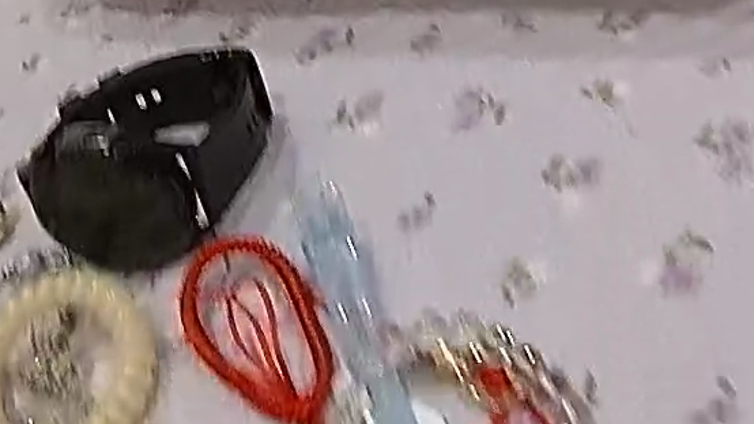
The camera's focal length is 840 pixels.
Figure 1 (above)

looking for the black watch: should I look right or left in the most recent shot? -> left
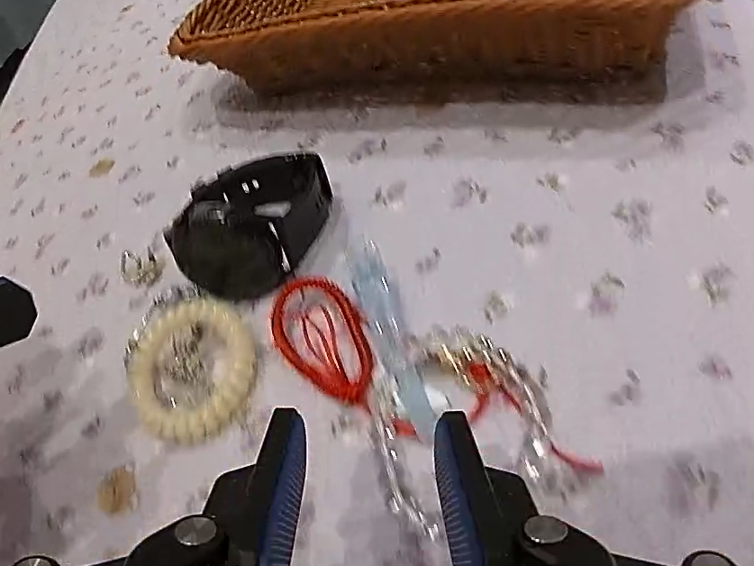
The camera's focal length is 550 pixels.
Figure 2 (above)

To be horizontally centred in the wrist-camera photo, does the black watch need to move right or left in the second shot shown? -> right
